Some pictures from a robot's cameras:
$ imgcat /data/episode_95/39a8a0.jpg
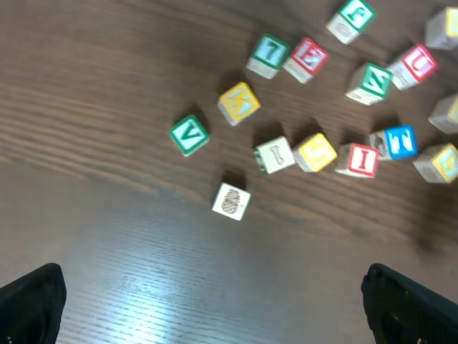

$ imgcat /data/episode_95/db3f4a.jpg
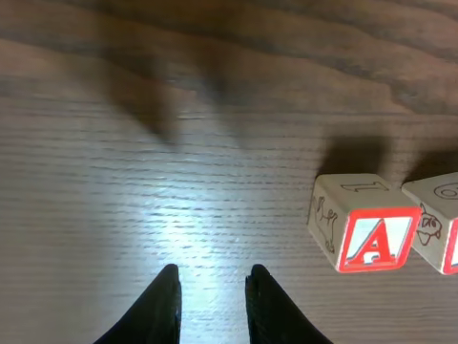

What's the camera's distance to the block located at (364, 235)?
Maybe 11.9 cm.
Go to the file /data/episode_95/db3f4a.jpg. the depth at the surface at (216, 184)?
It's roughly 13.3 cm from the lens.
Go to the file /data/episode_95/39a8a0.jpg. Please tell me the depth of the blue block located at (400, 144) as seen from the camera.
Maybe 33.3 cm.
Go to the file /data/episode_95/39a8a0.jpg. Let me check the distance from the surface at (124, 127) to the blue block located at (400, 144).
The distance is about 29.2 cm.
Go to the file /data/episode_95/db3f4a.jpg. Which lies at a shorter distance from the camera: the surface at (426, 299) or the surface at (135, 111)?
That would be the surface at (135, 111).
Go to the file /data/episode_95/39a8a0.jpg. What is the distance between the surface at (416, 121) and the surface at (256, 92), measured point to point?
Around 18.9 cm, point to point.
